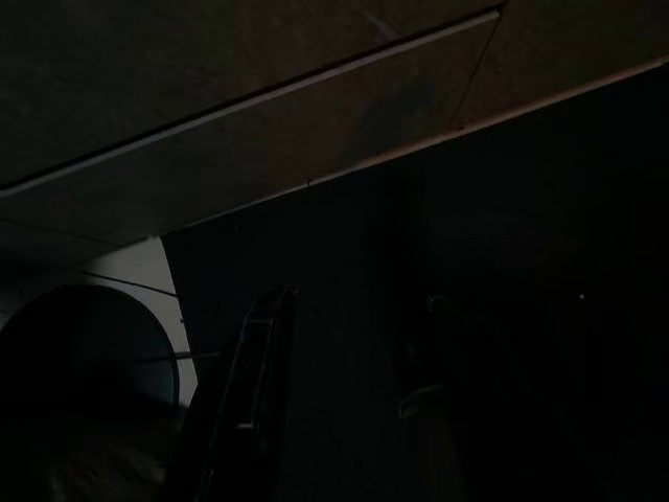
Operator: From the camera's point of view, which is nearer: point (138, 451) or point (175, 396)?
Robot: point (138, 451)
Operator: Report the depth value at point (231, 60). I need it in mm. No need to be exact.
Robot: approx. 293 mm
Operator: the depth at point (93, 465) (mm)? No need to be exact.
Robot: approx. 462 mm
